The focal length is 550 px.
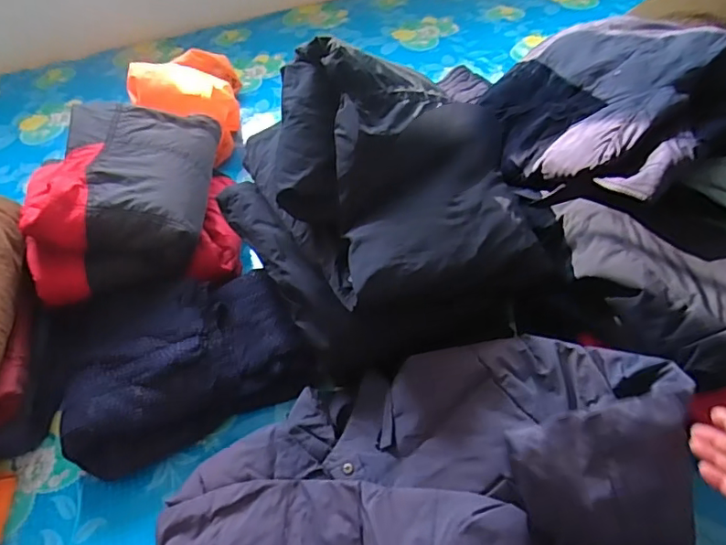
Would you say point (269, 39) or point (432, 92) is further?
point (269, 39)

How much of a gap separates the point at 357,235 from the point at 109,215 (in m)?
0.40

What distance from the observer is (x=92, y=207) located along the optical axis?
0.82 metres

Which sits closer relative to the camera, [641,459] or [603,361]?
[641,459]

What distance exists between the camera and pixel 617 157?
2.371 ft

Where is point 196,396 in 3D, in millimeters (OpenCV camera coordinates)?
(-233, 173, 761)

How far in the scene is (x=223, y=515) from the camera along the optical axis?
2.160 feet

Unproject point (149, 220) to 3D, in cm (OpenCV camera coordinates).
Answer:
(-32.4, -7.8, 82.9)

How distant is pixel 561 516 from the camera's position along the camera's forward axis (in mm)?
562

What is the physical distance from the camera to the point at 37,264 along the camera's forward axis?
0.84 metres

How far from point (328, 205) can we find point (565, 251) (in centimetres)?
34.4

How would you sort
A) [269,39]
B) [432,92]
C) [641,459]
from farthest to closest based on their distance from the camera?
[269,39] → [432,92] → [641,459]

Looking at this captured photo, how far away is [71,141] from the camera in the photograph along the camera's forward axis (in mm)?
912

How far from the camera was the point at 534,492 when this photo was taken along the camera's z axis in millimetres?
561

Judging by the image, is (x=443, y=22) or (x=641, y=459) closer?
(x=641, y=459)

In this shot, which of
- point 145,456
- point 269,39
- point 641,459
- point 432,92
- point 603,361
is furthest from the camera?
point 269,39

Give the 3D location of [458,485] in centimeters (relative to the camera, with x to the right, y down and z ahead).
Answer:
(10.9, 24.2, 62.2)

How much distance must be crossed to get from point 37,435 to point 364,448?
485 millimetres

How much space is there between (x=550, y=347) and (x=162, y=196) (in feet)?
2.00

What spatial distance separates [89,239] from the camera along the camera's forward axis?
825 mm

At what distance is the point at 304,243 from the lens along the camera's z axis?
74.8 cm

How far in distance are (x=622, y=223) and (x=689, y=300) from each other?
0.13 meters

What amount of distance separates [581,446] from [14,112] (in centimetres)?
149.9
